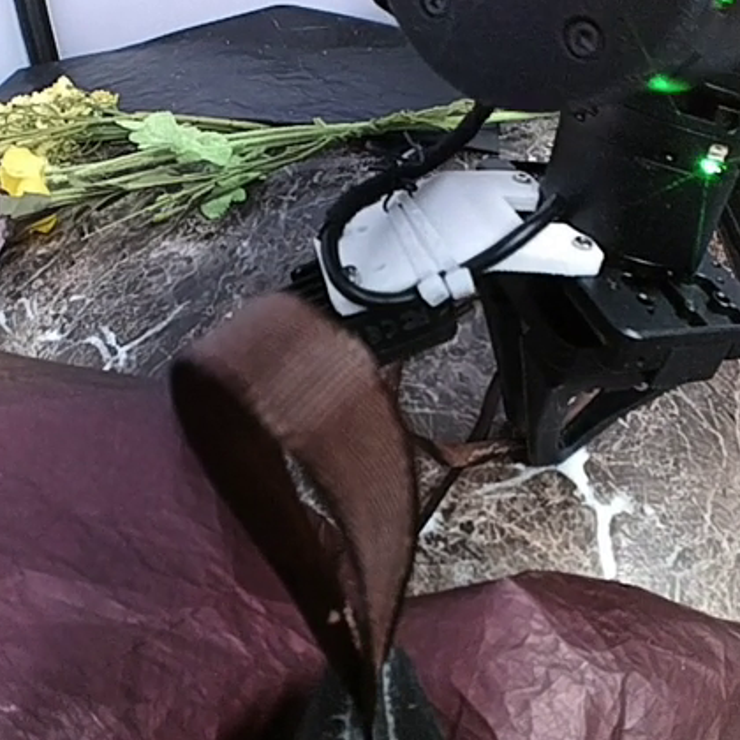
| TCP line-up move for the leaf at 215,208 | 3.6 inches to the left, 0.8 inches up |
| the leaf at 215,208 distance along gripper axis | 12.2 inches |
